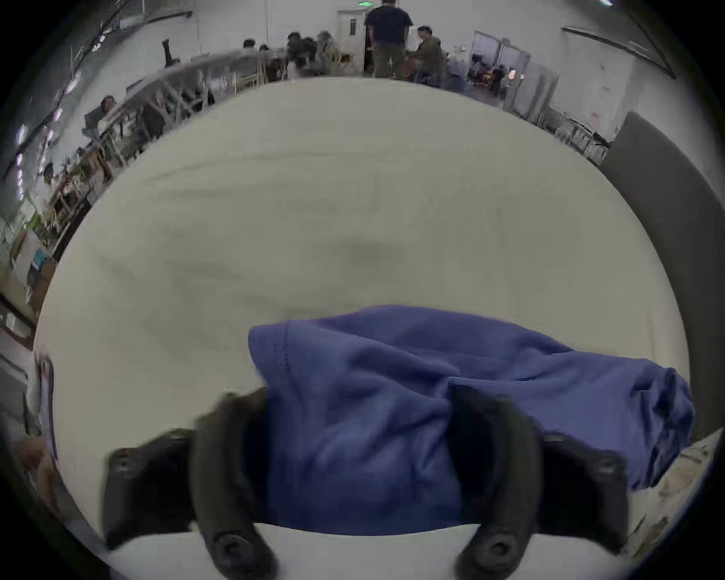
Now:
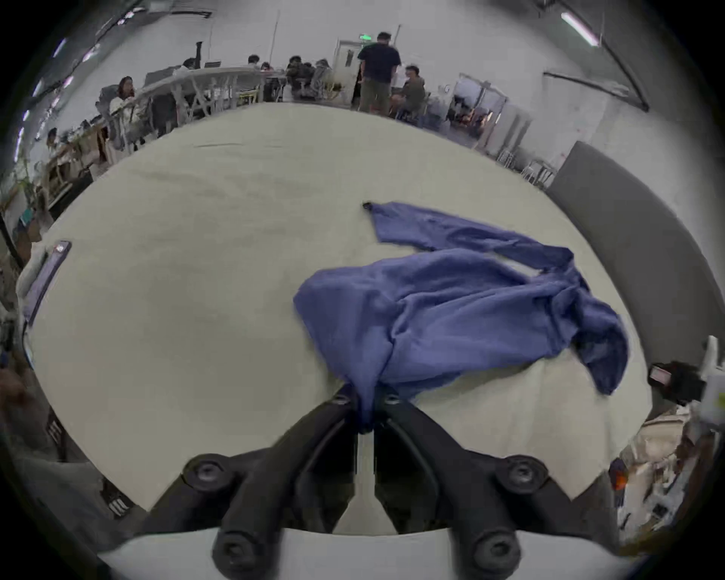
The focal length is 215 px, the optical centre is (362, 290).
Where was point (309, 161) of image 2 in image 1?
[295, 191]
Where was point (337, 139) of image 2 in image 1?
[345, 126]
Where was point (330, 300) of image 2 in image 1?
moved
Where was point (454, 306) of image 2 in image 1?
moved
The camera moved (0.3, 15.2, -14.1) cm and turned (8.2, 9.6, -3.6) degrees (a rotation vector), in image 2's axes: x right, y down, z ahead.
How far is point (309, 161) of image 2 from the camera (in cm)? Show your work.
In image 1: (295, 191)
Lens distortion: too large to triangulate
Depth by eye ≈ 32.2 cm
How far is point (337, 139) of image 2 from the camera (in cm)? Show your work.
In image 1: (345, 126)
Lens distortion: too large to triangulate
Depth by eye ≈ 44.1 cm
